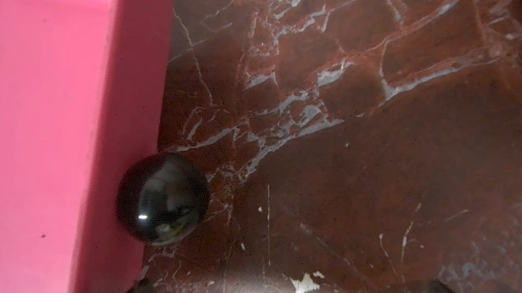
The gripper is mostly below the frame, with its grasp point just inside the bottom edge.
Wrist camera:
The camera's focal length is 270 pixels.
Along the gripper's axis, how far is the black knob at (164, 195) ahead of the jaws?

It's 0.6 cm.

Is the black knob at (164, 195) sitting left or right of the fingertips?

Easy: left.

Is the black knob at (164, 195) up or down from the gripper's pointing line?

Move the gripper up.

